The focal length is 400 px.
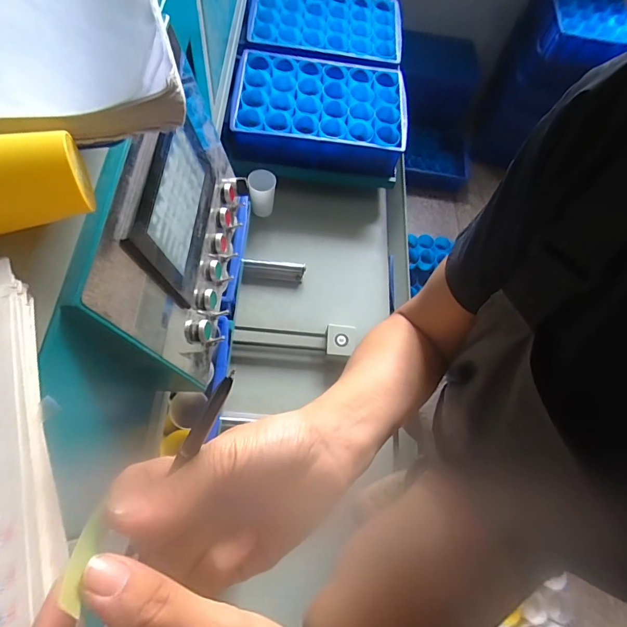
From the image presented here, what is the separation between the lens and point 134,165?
0.375 m

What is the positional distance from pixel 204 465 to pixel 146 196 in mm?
296

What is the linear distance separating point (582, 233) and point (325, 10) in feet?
3.915

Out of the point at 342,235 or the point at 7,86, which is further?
the point at 342,235

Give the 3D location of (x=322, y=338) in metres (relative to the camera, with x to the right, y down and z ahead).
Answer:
(0.018, 0.053, 0.864)

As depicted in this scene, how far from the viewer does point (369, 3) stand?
116.1cm

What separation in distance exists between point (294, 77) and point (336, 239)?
40.8cm

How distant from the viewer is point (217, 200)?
1.952 ft

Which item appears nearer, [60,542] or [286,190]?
[60,542]

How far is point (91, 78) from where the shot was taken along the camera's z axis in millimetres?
285

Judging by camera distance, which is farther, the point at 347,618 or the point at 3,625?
the point at 347,618

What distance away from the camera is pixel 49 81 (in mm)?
283

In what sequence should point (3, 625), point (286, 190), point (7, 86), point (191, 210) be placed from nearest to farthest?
point (3, 625) < point (7, 86) < point (191, 210) < point (286, 190)

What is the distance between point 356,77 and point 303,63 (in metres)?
0.139

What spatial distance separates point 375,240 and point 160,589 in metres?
0.928

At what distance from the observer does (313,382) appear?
860mm

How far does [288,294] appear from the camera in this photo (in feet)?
3.019

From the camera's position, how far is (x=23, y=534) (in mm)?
184

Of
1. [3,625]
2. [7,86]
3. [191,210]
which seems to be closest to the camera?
[3,625]

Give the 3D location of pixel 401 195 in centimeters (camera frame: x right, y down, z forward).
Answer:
(22.2, -29.9, 101.9)

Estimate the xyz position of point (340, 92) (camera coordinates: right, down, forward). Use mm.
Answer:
(65, -540, 987)

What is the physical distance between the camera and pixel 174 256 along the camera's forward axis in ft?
1.459

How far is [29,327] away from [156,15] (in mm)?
247
